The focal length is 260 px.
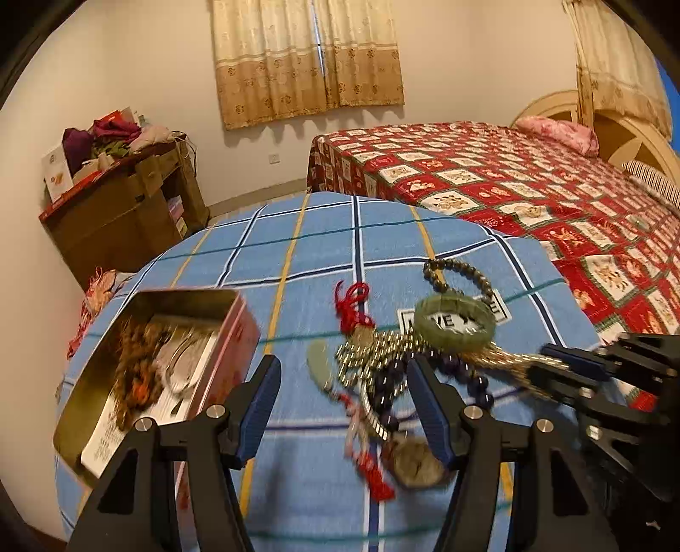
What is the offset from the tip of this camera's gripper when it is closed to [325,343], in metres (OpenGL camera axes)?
(-0.014, -0.005, -0.075)

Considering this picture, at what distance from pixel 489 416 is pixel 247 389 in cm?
8.6

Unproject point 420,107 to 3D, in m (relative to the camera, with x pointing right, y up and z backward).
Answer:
(0.707, 1.697, -1.872)

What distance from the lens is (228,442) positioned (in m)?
0.064

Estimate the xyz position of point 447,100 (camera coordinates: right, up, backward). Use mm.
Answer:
(992, 1830, -1846)

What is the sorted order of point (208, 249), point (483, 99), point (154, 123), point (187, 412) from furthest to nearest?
point (483, 99) > point (154, 123) > point (208, 249) > point (187, 412)

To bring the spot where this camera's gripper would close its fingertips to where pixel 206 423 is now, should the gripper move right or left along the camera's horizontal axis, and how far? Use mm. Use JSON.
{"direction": "left", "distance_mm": 43}

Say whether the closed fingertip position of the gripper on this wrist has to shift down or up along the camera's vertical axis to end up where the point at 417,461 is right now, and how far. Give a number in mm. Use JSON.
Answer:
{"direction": "down", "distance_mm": 57}

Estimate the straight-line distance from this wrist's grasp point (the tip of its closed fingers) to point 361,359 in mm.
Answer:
58

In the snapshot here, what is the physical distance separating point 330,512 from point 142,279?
1.240 feet

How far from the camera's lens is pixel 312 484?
12.4 centimetres

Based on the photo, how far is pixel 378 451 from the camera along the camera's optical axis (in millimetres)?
138

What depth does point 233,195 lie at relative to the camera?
2.002 meters

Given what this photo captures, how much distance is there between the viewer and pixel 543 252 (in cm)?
21.2

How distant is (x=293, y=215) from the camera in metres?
0.371

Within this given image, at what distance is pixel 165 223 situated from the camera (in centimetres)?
106.3

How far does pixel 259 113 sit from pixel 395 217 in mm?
1910

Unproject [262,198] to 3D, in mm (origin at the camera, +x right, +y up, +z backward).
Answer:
(-702, 815, -2091)

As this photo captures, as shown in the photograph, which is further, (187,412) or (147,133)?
(147,133)

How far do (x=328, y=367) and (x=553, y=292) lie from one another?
0.209 m

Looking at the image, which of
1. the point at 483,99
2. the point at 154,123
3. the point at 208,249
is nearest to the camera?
the point at 208,249

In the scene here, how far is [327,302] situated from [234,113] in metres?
2.025

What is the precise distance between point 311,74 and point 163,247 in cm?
162.7

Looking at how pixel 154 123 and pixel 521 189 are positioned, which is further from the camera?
pixel 154 123

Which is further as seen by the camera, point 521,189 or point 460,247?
point 521,189

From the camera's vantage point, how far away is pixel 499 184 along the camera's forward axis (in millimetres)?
420

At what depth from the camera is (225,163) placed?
179.2cm
